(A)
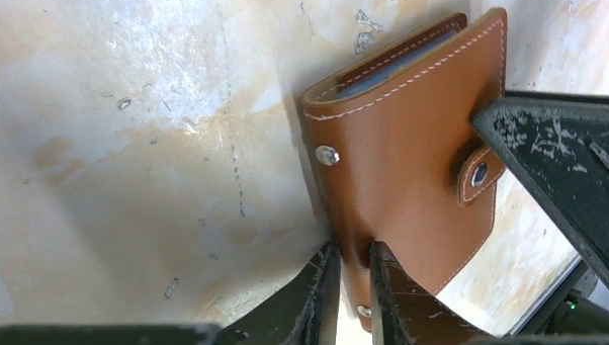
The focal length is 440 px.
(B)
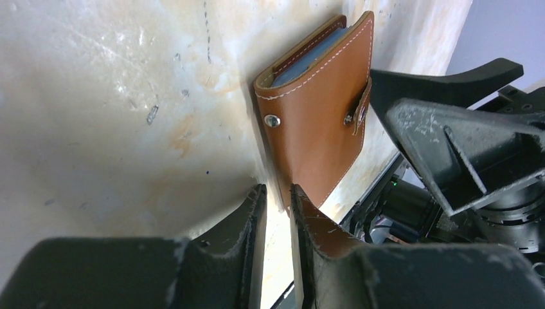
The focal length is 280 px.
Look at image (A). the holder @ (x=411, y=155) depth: 0.134 meters
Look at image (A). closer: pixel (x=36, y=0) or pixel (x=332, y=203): pixel (x=36, y=0)
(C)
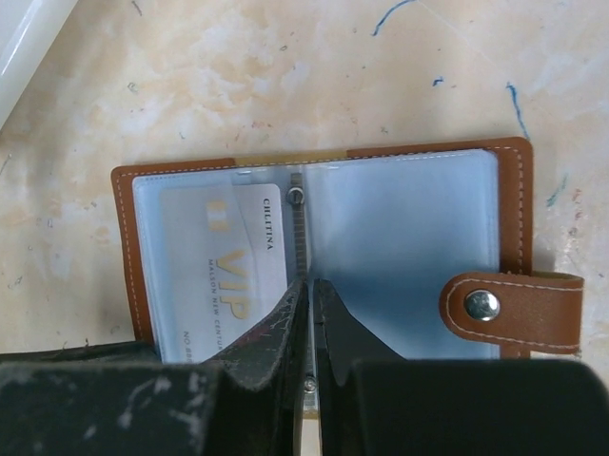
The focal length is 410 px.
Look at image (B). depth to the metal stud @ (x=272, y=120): 0.117 meters
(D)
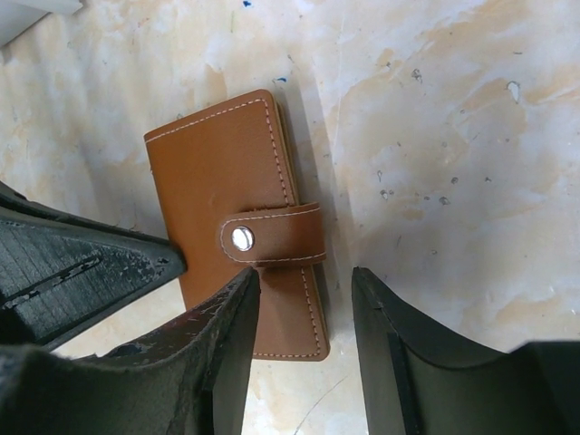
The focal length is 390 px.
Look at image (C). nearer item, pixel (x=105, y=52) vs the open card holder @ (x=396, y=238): the open card holder @ (x=396, y=238)
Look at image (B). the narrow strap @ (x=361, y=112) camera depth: 0.171 meters
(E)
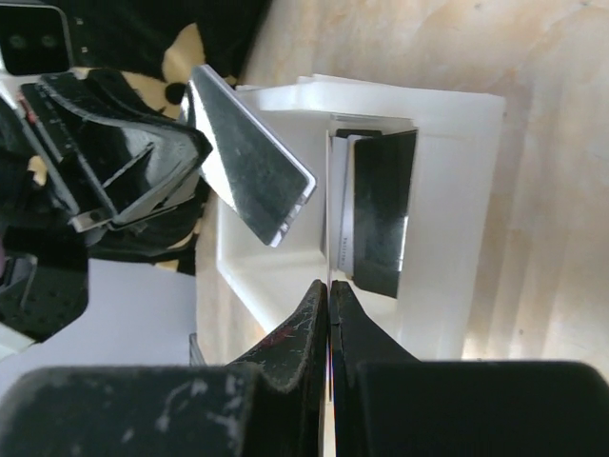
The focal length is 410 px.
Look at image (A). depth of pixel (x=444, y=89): 0.131 meters
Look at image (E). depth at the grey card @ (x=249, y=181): 0.215 meters
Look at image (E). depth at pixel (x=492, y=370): 0.032 meters
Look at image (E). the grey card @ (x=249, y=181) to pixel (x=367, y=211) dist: 0.066 meters
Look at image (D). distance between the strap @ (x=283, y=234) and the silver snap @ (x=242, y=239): 0.019 meters
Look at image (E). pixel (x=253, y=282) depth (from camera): 0.254 meters
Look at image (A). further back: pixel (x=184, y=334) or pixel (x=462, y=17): pixel (x=462, y=17)
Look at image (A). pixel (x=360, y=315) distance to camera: 0.167 meters
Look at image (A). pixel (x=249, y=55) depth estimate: 0.107 meters
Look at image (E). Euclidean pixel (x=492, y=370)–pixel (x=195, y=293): 0.874 meters
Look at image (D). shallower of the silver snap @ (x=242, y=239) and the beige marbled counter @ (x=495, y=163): the beige marbled counter
